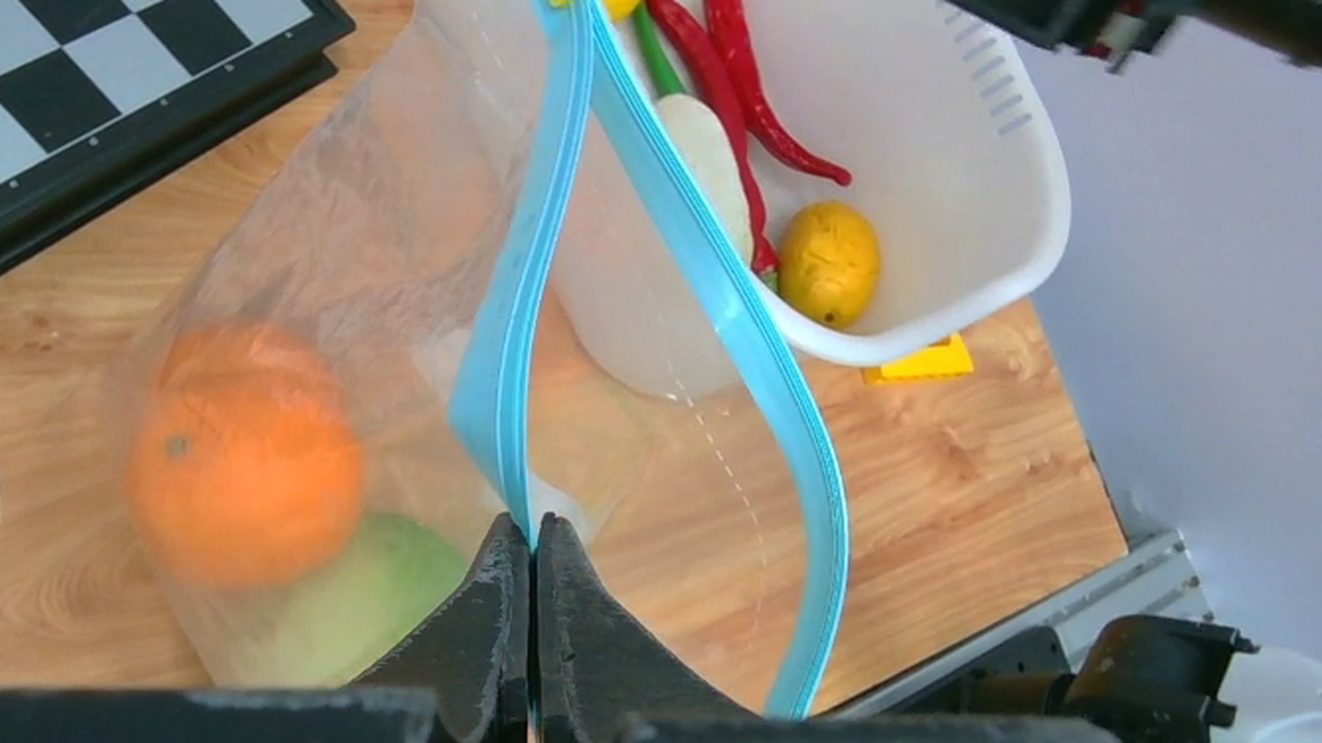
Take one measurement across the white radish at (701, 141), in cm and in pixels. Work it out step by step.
True span ≈ 9.0 cm
Endpoints: (673, 93), (750, 224)
Apparent span = √((750 - 673)² + (224 - 93)²) = 152 px
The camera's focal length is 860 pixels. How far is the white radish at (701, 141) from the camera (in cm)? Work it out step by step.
Distance from the camera = focal length · true span / apparent span = 860 · 9.0 / 152 = 50.9 cm
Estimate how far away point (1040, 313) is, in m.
0.744
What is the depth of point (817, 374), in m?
0.548
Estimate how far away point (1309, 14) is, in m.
0.235
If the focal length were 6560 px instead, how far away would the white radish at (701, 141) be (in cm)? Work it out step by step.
Distance from the camera = focal length · true span / apparent span = 6560 · 9.0 / 152 = 388.4 cm
